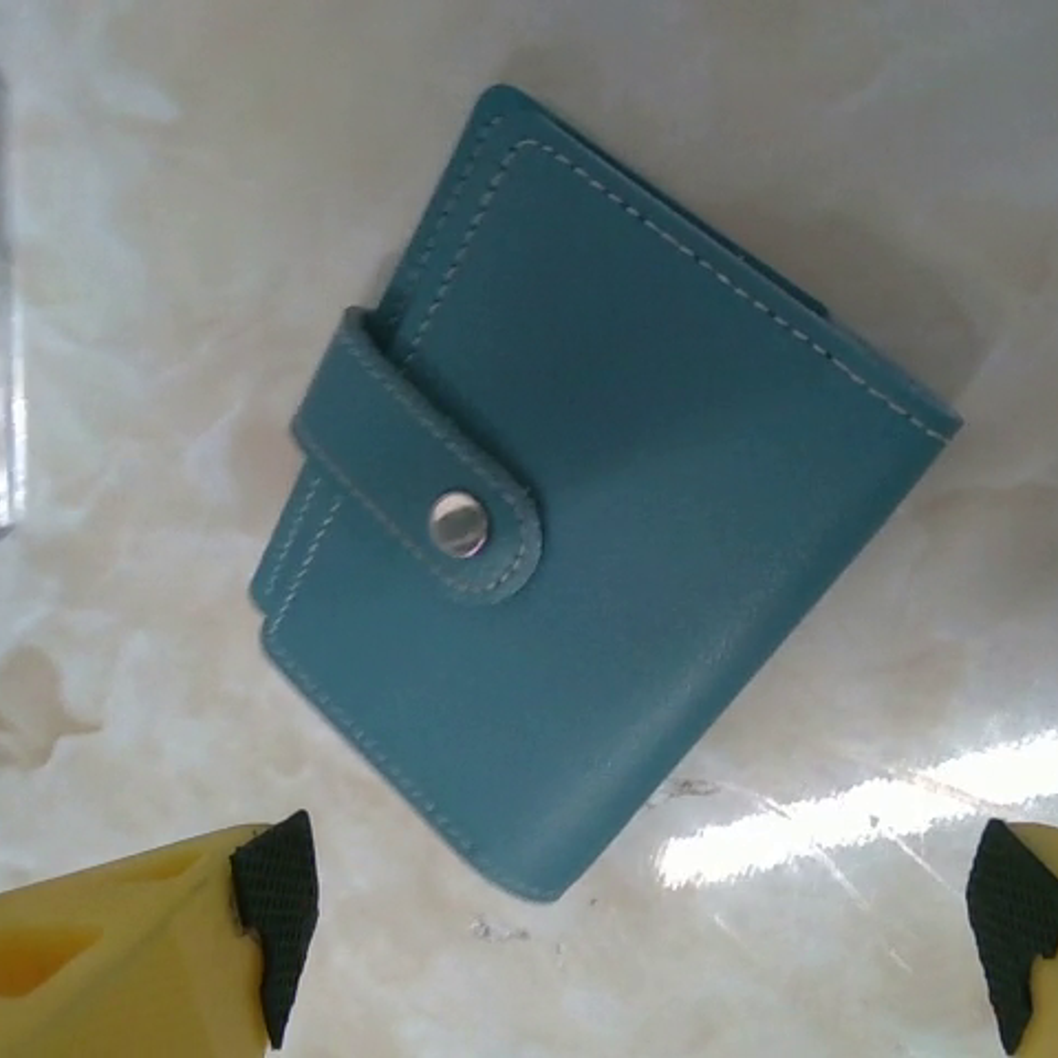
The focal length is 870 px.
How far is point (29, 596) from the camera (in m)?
0.20
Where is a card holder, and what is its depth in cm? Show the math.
Location: (591, 488)
Opposite edges: (333, 335), (755, 672)
Size in pixels = sqrt((755 - 333)^2 + (672 - 335)^2) = 540 px
Physical size ≈ 8.1 cm
Depth = focal length * physical size / size in pixels = 870 * 8.1 / 540 = 13.1 cm
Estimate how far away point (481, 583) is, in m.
0.13
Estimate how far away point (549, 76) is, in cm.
12.3
